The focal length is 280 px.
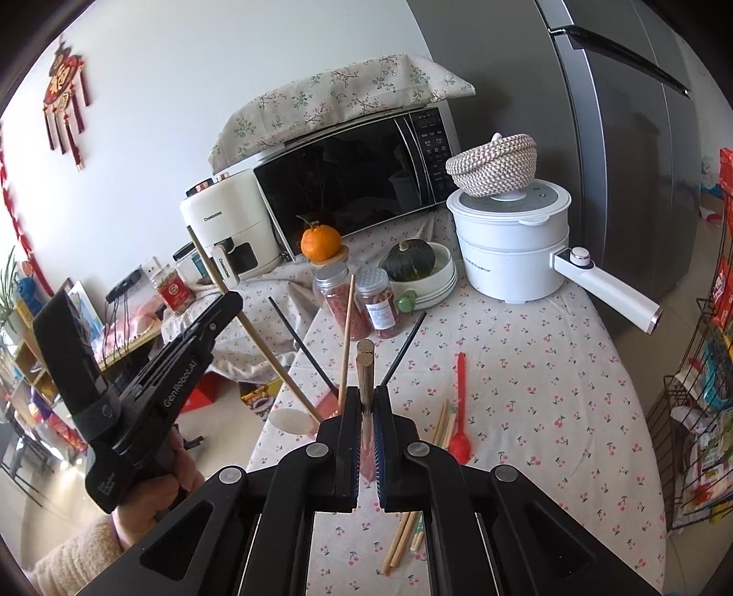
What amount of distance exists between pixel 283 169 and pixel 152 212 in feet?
2.21

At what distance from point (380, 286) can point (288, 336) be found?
426mm

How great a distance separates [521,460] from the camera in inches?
10.87

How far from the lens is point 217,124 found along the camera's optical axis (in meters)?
0.66

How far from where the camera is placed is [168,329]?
71.4 cm

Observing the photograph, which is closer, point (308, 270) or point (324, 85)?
point (324, 85)

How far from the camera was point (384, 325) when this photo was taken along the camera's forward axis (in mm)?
501

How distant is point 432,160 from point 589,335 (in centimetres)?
49.5

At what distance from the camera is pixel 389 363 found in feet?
1.55

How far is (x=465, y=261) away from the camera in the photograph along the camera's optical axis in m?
0.51

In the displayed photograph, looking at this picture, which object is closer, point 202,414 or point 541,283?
point 541,283

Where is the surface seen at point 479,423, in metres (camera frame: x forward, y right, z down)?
(0.337, 0.147, 0.134)

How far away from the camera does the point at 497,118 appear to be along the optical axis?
0.54 m

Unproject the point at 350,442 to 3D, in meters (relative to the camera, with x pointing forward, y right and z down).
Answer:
(0.084, -0.006, 0.038)

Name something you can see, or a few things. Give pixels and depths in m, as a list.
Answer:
- white electric pot (509, 239): 0.386 m
- woven basket (493, 165): 0.362 m
- microwave (348, 170): 0.560 m
- bowl (445, 277): 0.508 m
- red spoon (459, 413): 0.357 m

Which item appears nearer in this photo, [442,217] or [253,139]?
[253,139]

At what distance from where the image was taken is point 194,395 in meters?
0.97

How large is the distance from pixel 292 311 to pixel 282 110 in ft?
1.62
